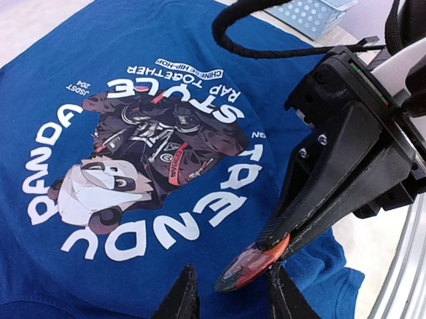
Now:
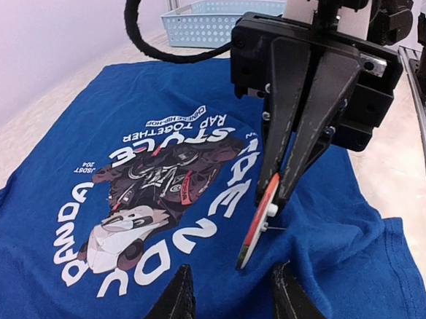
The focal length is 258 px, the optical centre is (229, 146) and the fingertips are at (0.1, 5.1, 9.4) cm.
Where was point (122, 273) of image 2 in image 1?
[93, 235]
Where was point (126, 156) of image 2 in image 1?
[125, 91]
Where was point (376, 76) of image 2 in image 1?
[414, 177]
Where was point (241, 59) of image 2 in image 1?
[311, 90]
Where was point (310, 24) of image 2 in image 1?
[391, 96]
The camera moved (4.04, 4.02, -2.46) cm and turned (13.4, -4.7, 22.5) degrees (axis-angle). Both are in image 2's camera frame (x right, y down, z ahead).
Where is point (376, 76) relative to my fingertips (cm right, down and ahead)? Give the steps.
In image 1: (414, 177)
Lens distortion: too large to triangulate
Estimated depth ≈ 12.7 cm
Right of the camera ≈ 8.4 cm
Down from the camera ≈ -4.0 cm
Offset = (right, down, depth) - fingertips = (8.4, -4.0, 12.7) - (0.1, 5.1, 9.4) = (8.3, -9.1, 3.3) cm
Is that point where the fingertips would close? no
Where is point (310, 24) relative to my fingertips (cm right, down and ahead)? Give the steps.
In image 1: (391, 96)
Lens distortion: too large to triangulate
Estimated depth ≈ 13.4 cm
Right of the camera ≈ 4.7 cm
Down from the camera ≈ -7.1 cm
Offset = (right, down, depth) - fingertips = (4.7, -7.1, 13.4) - (0.1, 5.1, 9.4) = (4.6, -12.2, 4.0) cm
Is that point where the fingertips would close? no
